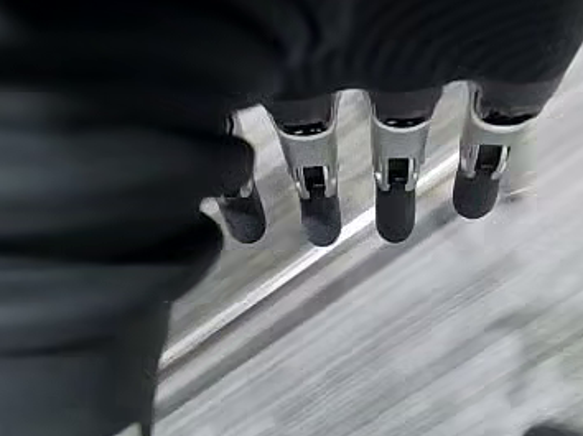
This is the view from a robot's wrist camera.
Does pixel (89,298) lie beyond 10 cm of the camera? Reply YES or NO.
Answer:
NO
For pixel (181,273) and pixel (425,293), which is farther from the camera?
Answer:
pixel (425,293)
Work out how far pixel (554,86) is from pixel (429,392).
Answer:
60.4 cm
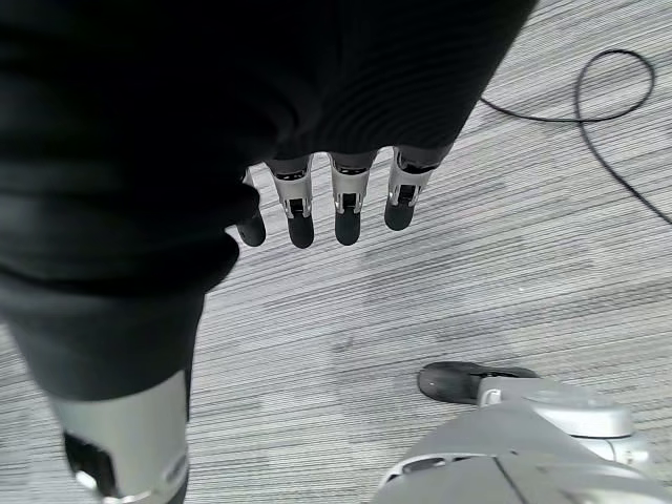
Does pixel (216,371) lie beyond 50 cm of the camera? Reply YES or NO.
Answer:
YES
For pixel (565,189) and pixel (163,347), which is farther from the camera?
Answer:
pixel (565,189)
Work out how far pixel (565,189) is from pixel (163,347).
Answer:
68.6 cm
